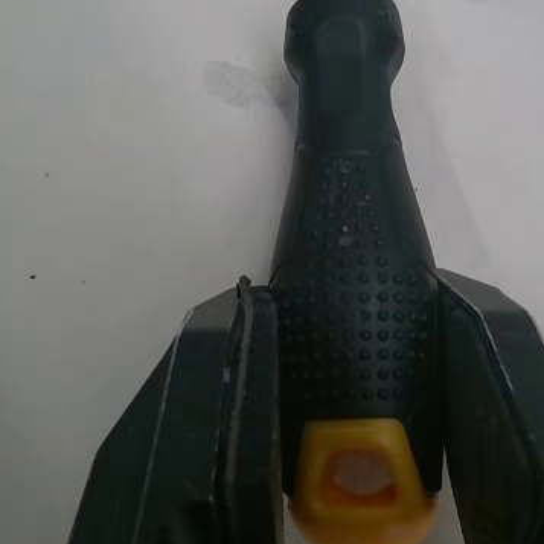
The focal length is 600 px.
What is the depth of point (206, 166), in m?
0.111
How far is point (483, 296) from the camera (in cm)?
8.0
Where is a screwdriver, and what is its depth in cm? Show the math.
Position in the image: (354, 285)
Endpoints: (282, 216), (418, 207)
Span in the image = √((418 - 282)² + (216 - 207)²) = 136 px
Physical span ≈ 2.0 cm
Depth = focal length · physical span / span in the image = 600 · 2.0 / 136 = 8.8 cm
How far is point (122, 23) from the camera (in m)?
0.122
